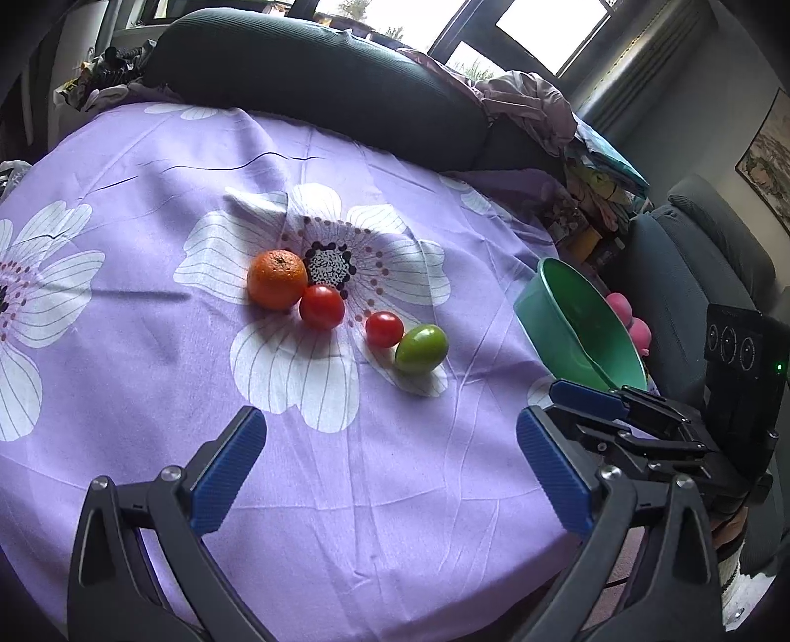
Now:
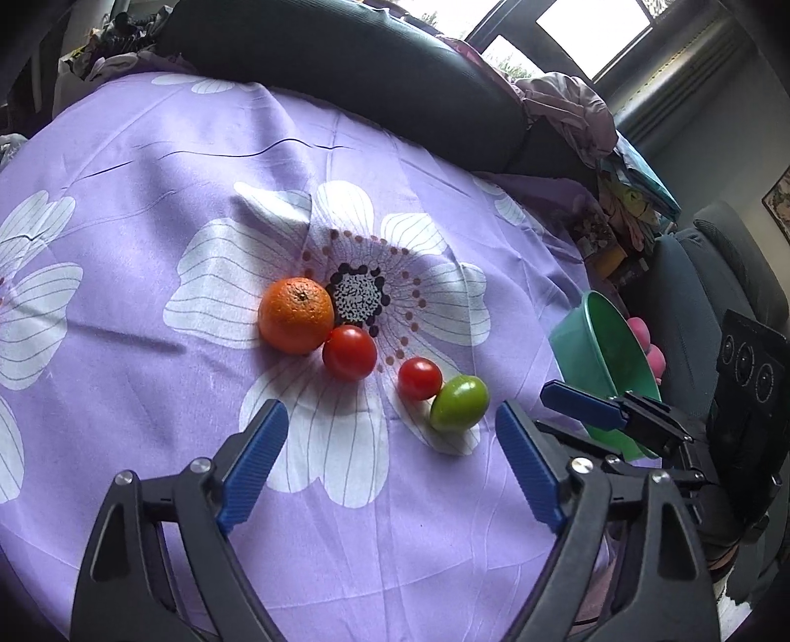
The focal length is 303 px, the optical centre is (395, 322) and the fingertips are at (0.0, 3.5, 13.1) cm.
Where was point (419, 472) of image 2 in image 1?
[388, 408]
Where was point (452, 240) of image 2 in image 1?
[412, 223]
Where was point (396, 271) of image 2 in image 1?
[360, 246]
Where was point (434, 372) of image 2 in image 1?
[396, 321]
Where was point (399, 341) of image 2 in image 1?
[366, 303]
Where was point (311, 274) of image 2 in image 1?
[289, 250]
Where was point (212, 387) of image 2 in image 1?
[210, 324]
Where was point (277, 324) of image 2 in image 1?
[262, 283]
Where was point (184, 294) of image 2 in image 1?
[190, 262]
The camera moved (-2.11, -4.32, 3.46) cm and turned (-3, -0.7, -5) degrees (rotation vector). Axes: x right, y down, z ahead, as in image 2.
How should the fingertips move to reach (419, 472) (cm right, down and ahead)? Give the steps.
In image 1: (388, 408)
Lens distortion: too large to triangulate
Estimated depth: about 16.4 cm
Right of the camera: about 1.4 cm
Down from the camera: about 8.9 cm
Offset = (right, down, depth) - fingertips = (1.4, 8.9, 16.4) - (0.0, 3.5, 13.1) = (1.4, 5.4, 3.3) cm
Between the fingers? no
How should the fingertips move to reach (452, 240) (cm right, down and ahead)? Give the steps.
In image 1: (412, 223)
Lens distortion: small
With the camera's turn undone = (412, 223) rotated by (3, 0.7, 5) degrees = (426, 207)
Parallax in y = 207 - 240 = -33 px
Pixels from centre = 207 - 322 = -115 px
Depth = (focal length * move down - pixels from centre * move ahead) / parallax = (303 * (-4.32) - (-115) * 3.46) / (-33) = (-1308.96 - (-397.9)) / (-33) = -911.06 / (-33) = 27.6 cm
Right of the camera: about 5.3 cm
Down from the camera: about -7.8 cm
Offset = (right, down, depth) - fingertips = (5.3, -7.8, 27.6) - (0.0, 3.5, 13.1) = (5.3, -11.3, 14.5) cm
Between the fingers? no
